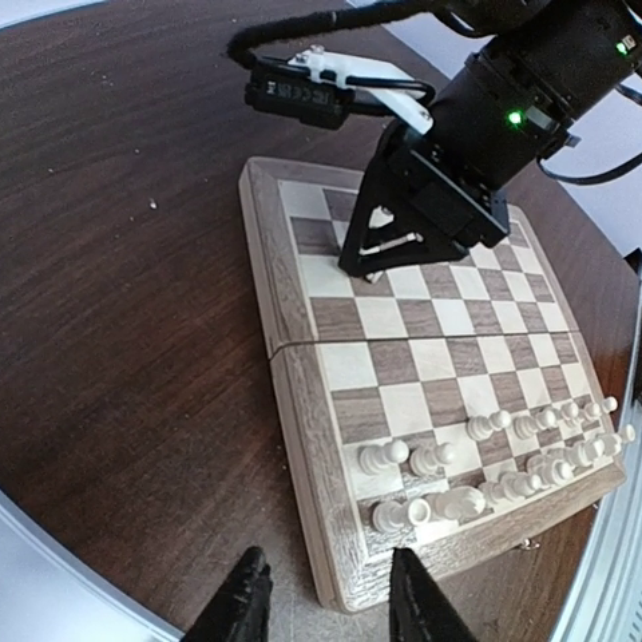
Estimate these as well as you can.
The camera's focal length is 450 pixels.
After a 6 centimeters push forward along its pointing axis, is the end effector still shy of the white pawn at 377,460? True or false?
true
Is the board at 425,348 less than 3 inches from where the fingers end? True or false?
false
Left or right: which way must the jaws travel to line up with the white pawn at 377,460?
right
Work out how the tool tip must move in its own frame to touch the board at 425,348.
6.0 centimeters right, then 3.7 centimeters down, then 18.9 centimeters forward
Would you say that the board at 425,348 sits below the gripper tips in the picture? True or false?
false
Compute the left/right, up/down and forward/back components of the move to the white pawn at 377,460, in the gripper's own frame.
2.4 centimeters right, then 6.0 centimeters down, then 11.0 centimeters forward
